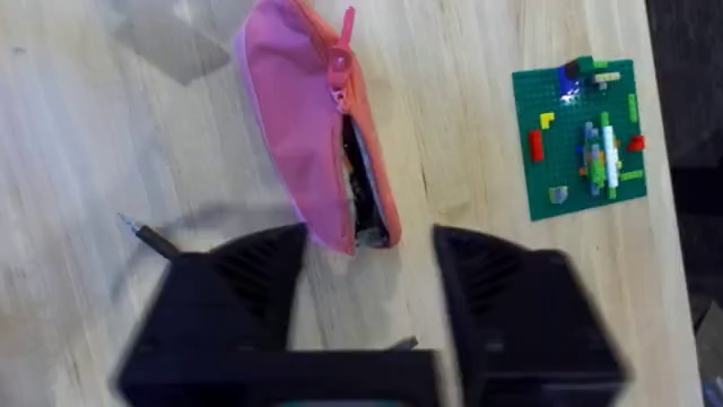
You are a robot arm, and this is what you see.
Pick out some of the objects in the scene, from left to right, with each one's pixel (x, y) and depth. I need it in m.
- black pen: [148, 235], 0.343 m
- pink pencil case: [304, 80], 0.320 m
- red lego brick: [534, 136], 0.437 m
- yellow lego brick: [546, 118], 0.445 m
- green lego baseplate: [556, 184], 0.454 m
- red lego brick: [636, 144], 0.472 m

